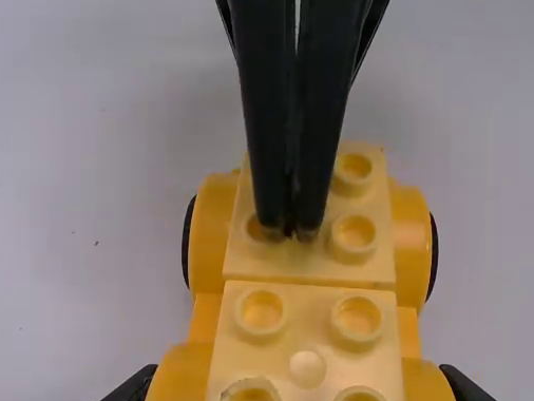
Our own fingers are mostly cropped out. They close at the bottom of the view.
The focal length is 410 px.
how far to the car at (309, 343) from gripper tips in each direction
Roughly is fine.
right: 0 centimetres, then up: 3 centimetres, then back: 2 centimetres
